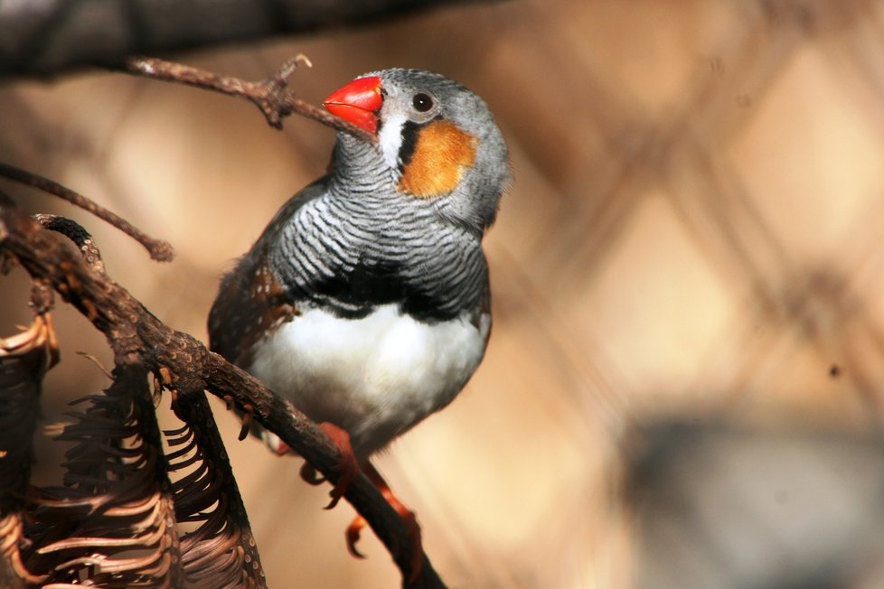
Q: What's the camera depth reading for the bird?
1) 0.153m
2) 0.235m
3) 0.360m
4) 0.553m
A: 2
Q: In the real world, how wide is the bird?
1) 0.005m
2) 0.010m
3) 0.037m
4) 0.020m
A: 3
